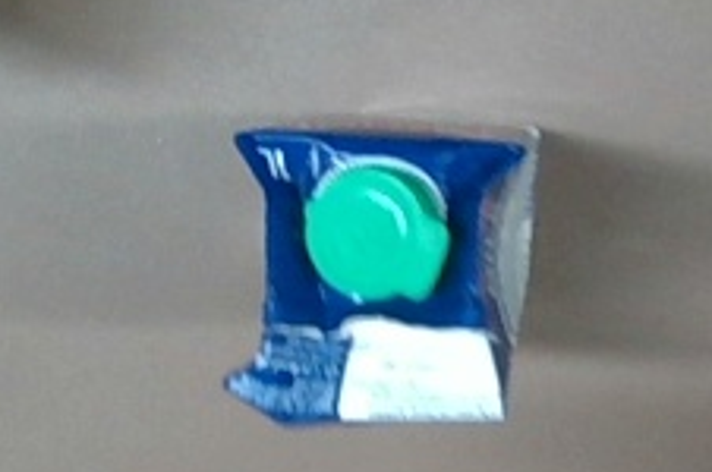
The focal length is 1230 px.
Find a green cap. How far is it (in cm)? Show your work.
Pixel: (376, 234)
Endpoints: (307, 231), (448, 231)
Size in the image = 448 − 307 = 141 px
Actual size ≈ 3.4 cm
Depth = focal length × actual size / size in the image = 1230 × 3.4 / 141 = 29.7 cm
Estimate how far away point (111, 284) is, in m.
0.50
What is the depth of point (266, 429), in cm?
50.6
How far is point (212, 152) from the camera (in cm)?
48.6
